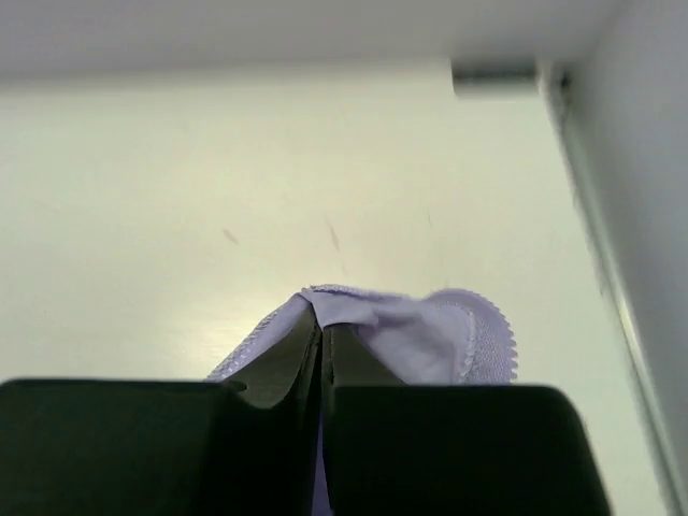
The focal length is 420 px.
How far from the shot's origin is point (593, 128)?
50.7 centimetres

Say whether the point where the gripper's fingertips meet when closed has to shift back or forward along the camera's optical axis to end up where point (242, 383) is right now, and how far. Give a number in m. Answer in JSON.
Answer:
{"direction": "back", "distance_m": 0.072}

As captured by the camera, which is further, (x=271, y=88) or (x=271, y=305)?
(x=271, y=88)

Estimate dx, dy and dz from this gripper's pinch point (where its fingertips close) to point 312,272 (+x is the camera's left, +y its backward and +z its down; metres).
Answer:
(0.028, -0.308, -0.008)

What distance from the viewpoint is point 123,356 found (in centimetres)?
42.3

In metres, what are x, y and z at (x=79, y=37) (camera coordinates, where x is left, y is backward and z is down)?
(0.283, -0.443, -0.242)

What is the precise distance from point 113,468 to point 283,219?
458mm

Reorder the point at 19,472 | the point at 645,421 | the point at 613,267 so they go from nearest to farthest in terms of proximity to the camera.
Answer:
the point at 19,472 < the point at 645,421 < the point at 613,267

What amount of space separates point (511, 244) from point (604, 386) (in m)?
0.171

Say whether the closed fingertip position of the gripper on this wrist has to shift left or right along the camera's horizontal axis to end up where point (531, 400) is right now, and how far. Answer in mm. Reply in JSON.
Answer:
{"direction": "right", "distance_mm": 21}

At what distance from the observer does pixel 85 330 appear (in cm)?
43.2

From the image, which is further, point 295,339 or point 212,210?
point 212,210

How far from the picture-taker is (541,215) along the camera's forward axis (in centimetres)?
48.4

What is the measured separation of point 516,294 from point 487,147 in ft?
0.616

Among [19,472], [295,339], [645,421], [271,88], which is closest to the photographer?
[19,472]

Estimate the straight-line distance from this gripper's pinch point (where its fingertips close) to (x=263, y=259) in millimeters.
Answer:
324

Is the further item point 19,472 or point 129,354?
point 129,354

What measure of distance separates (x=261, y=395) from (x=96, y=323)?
0.441 metres

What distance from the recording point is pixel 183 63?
1.604 ft

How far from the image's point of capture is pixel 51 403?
0.107ft

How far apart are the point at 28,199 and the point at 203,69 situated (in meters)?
0.255

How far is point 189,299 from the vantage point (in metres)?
0.445

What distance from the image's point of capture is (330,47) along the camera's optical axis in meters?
0.483

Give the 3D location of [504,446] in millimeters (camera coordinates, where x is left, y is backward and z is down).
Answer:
(-12, -31, 13)

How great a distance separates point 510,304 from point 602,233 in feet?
0.492

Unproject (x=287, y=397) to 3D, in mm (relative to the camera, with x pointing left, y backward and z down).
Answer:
(9, -68, 21)

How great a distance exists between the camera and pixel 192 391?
1.32 inches
